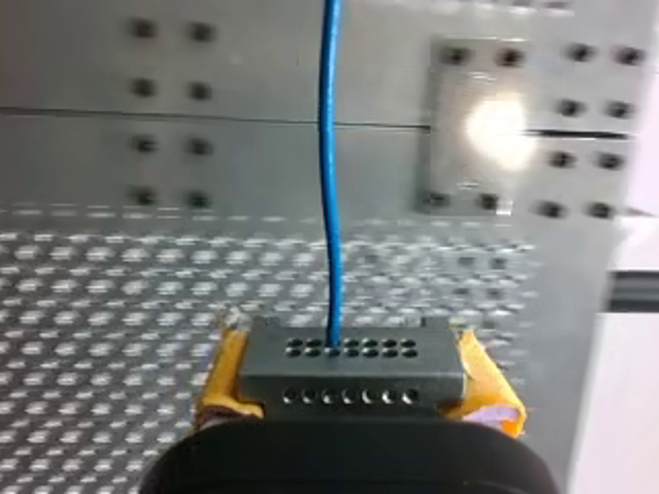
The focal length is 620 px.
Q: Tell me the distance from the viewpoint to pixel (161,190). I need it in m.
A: 0.360
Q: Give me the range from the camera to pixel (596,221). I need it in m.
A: 0.377
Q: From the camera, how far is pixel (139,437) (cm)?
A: 39.7
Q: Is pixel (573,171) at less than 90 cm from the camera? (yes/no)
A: Yes.
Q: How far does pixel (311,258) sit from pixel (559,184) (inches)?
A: 6.1
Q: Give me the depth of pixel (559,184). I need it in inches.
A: 14.6
